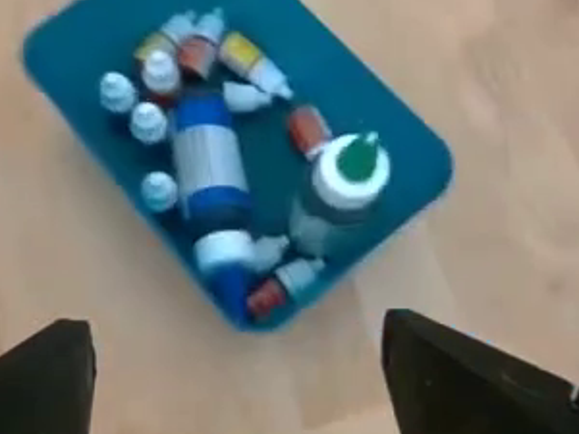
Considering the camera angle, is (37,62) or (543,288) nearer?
(37,62)

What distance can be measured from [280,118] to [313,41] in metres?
0.051

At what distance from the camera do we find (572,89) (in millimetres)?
391

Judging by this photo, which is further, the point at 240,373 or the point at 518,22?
the point at 518,22

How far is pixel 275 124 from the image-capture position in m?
0.353

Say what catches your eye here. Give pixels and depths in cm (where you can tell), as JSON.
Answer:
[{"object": "green-tipped bottle", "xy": [346, 178], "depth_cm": 25.0}, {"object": "tray", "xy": [390, 128]}, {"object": "blue band", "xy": [217, 207]}]

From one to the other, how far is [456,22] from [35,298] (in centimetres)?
29.2

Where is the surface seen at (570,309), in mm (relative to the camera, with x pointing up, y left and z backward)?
(-48, -143, -352)

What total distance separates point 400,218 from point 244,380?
0.368 feet

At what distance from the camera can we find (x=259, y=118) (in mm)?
353

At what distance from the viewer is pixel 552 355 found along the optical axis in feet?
1.129

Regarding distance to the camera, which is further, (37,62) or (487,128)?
(487,128)

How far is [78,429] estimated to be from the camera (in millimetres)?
87

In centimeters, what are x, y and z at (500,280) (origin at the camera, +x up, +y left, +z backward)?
(-3.4, -10.9, -35.2)

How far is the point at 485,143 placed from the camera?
14.72 inches

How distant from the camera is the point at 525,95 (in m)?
0.386

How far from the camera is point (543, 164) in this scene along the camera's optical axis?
1.228 ft

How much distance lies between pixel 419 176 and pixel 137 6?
0.166m
